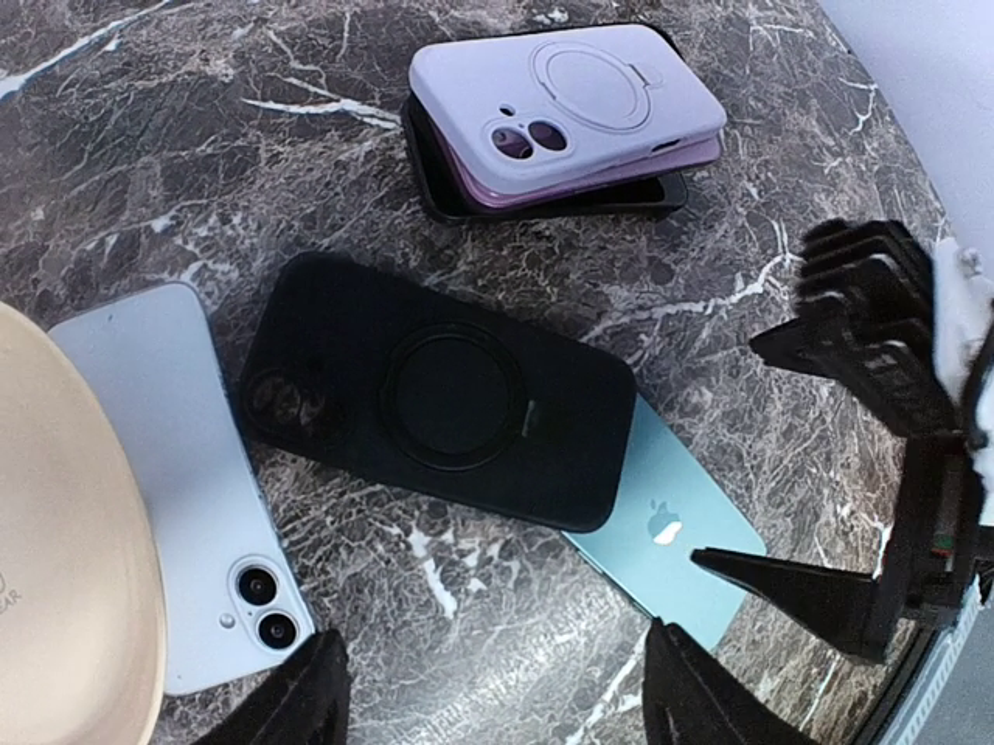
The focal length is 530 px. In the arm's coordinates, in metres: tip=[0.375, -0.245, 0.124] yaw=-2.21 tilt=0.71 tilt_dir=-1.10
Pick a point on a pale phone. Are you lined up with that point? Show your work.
Pale phone: at (187, 481)
Where the gripper would land if lowered straight down: (394, 572)
Gap right in the picture ≈ -0.077 m
Gap up in the picture ≈ 0.033 m
Picture right, in the arm's axes = (cos(yaw), sin(yaw)) = (cos(-2.21), sin(-2.21)) = (-0.597, -0.803)
Picture up, in the arm's axes = (-sin(yaw), cos(yaw)) = (0.803, -0.597)
Move = gap right · picture right + gap up · picture up = -0.077 · (-0.597, -0.803) + 0.033 · (0.803, -0.597) = (0.072, 0.042) m
Target = tip + move = (0.375, -0.245) + (0.072, 0.042) = (0.447, -0.203) m
Distance to move = √(0.072² + 0.042²) = 0.083 m
Lined up (within 0.02 m)? 0.083 ≥ 0.02, so no
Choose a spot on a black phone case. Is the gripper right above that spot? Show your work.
Black phone case: at (435, 396)
Where the gripper would land if lowered straight down: (394, 572)
Gap right in the picture ≈ 0.014 m
Gap up in the picture ≈ 0.068 m
Picture right, in the arm's axes = (cos(yaw), sin(yaw)) = (cos(-2.21), sin(-2.21)) = (-0.597, -0.803)
Picture up, in the arm's axes = (-sin(yaw), cos(yaw)) = (0.803, -0.597)
Move = gap right · picture right + gap up · picture up = 0.014 · (-0.597, -0.803) + 0.068 · (0.803, -0.597) = (0.046, -0.052) m
Target = tip + move = (0.375, -0.245) + (0.046, -0.052) = (0.421, -0.297) m
Distance to move = √(0.046² + (-0.052)²) = 0.069 m
Lined up (within 0.02 m)? 0.069 ≥ 0.02, so no
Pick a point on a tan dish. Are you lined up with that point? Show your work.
Tan dish: at (62, 590)
Where the gripper would land if lowered straight down: (394, 572)
Gap right in the picture ≈ -0.128 m
Gap up in the picture ≈ -0.012 m
Picture right, in the arm's axes = (cos(yaw), sin(yaw)) = (cos(-2.21), sin(-2.21)) = (-0.597, -0.803)
Picture up, in the arm's axes = (-sin(yaw), cos(yaw)) = (0.803, -0.597)
Move = gap right · picture right + gap up · picture up = -0.128 · (-0.597, -0.803) + (-0.012) · (0.803, -0.597) = (0.067, 0.110) m
Target = tip + move = (0.375, -0.245) + (0.067, 0.110) = (0.442, -0.135) m
Distance to move = √(0.067² + 0.110²) = 0.129 m
Lined up (within 0.02 m)? 0.129 ≥ 0.02, so no
